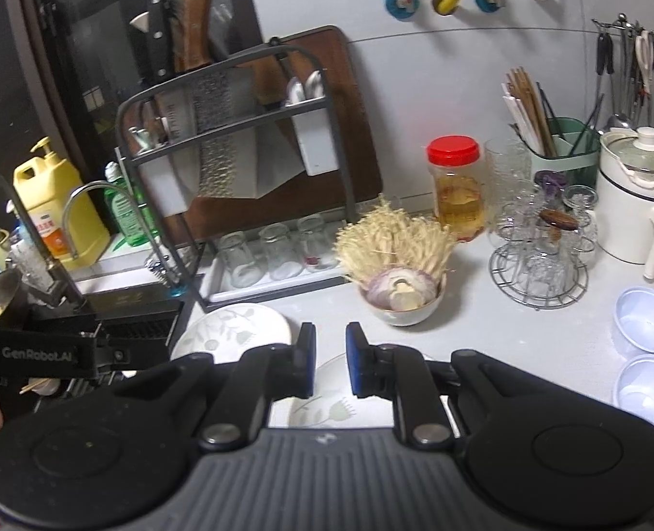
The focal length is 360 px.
From where the picture was taken, the spot at pixel (313, 277) is about 59.0 centimeters away.
The spot at pixel (93, 100) lies at a distance from the spot at pixel (502, 242) of about 98.1 centimeters.
In this photo, of the spot at pixel (489, 252) and the spot at pixel (232, 413), the one closer to the camera is the spot at pixel (232, 413).
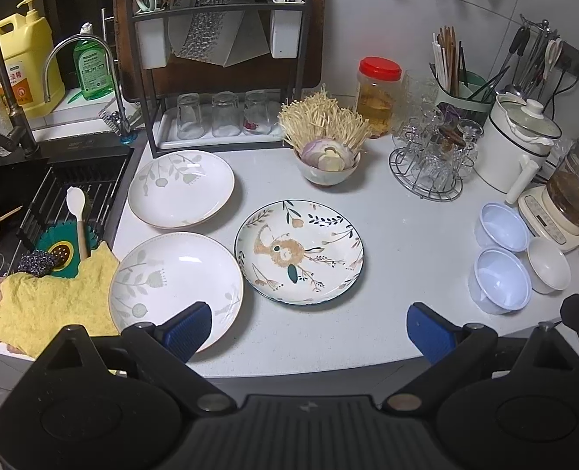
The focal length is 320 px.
From where the picture was taken, the spot at pixel (197, 261) is about 45.4 centimeters away.
The spot at pixel (197, 261) lies at a distance from the spot at pixel (460, 99) of about 63.9 centimeters.
